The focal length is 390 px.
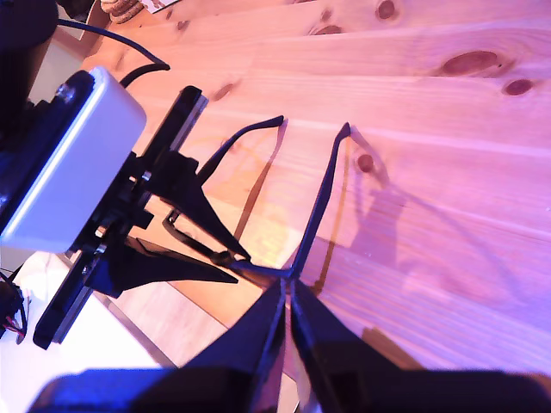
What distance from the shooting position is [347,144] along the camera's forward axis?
29.7 cm

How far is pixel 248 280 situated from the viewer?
0.295 meters

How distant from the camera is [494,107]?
0.241 metres

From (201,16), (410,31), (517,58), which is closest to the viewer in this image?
(517,58)

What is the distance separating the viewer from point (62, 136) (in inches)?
5.33

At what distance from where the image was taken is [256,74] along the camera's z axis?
413mm

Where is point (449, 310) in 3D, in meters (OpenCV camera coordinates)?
(0.089, 0.054, 0.207)

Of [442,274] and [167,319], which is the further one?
[167,319]

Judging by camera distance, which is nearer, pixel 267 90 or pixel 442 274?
pixel 442 274

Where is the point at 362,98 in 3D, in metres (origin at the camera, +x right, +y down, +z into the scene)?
(0.064, -0.087, 0.309)

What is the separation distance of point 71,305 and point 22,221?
111mm

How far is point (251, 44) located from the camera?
1.465ft

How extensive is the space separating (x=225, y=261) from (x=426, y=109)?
0.572ft

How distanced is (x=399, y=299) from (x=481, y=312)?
42mm

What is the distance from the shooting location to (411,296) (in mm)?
221

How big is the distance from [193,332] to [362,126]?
0.207 m

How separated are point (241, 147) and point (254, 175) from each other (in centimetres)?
4.3

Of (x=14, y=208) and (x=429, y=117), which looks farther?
(x=429, y=117)

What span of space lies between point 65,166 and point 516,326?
0.676 feet

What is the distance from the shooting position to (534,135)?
0.723 ft

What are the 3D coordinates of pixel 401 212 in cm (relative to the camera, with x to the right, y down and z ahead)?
(7.6, 0.2, 24.7)

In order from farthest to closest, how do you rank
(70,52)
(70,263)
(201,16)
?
(70,52), (201,16), (70,263)

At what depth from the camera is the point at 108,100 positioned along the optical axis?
141mm
